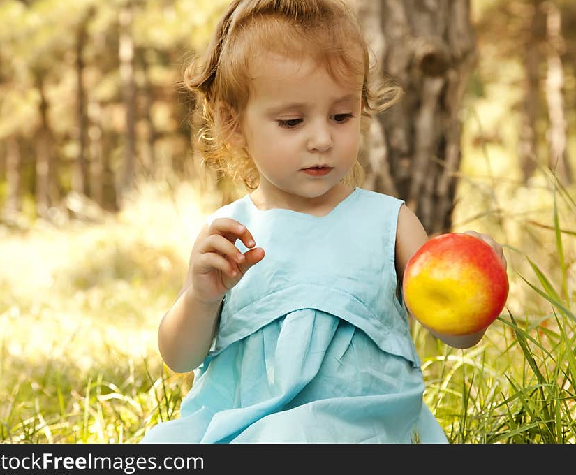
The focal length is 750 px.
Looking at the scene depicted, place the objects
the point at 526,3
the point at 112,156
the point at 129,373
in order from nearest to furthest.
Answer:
the point at 129,373 < the point at 526,3 < the point at 112,156

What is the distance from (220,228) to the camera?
5.26ft

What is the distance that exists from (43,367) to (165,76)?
19105mm

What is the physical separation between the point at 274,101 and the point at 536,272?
77 cm

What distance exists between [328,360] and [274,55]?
2.27 ft

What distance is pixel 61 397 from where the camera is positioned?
2435mm

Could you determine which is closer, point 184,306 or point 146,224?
point 184,306

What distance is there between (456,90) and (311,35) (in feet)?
5.94

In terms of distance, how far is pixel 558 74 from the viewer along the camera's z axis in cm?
1700

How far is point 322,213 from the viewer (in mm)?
1837

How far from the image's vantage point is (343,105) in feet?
5.57

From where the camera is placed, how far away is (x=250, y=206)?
6.32 ft

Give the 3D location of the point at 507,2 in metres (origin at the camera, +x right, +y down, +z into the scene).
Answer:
(4.99, -5.33, 17.04)

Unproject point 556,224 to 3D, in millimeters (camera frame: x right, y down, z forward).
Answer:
(622, -30, 1739)

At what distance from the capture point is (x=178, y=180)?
25.0 feet

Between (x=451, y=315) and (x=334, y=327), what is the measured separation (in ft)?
1.02

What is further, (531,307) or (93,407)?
(531,307)

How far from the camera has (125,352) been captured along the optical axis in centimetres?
312

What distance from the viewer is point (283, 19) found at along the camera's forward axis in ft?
5.66

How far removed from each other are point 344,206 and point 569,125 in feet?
78.9

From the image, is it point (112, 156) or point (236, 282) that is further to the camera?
point (112, 156)

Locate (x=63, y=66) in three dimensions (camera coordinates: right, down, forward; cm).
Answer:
(-696, -531, 2326)

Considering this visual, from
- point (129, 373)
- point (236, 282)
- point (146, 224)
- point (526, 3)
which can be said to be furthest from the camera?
point (526, 3)
